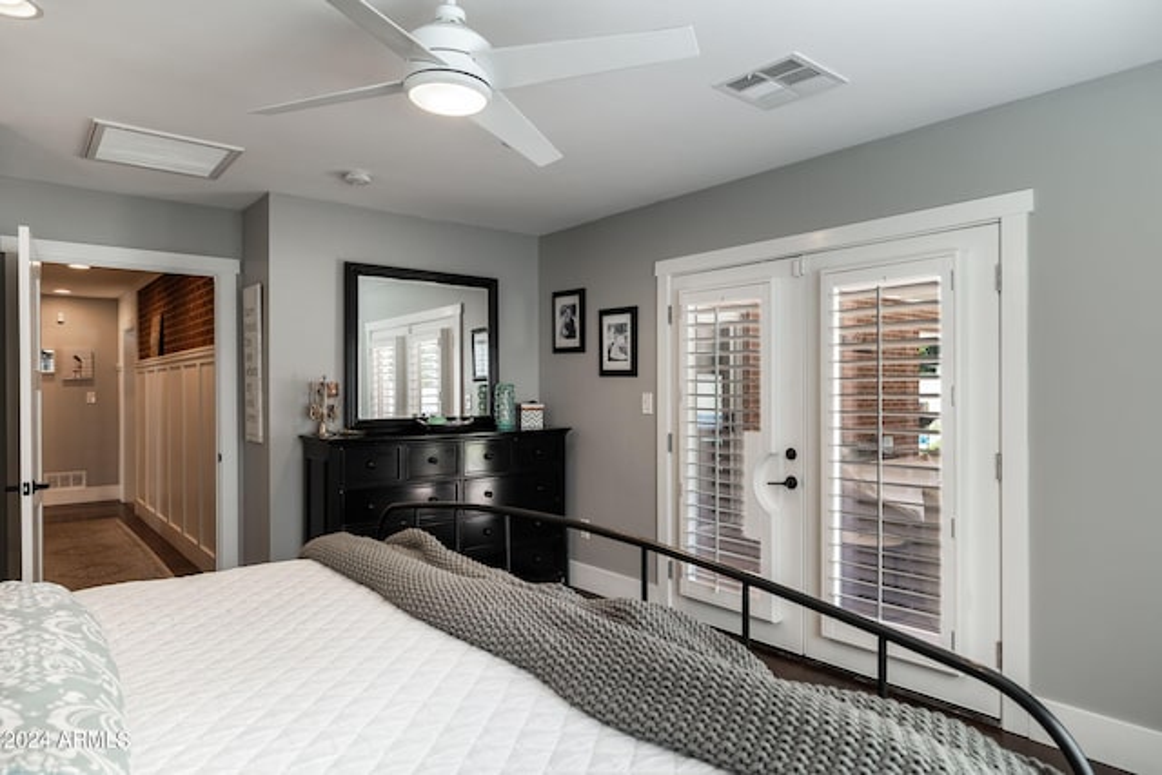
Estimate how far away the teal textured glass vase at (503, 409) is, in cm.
475.8
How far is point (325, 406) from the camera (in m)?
4.062
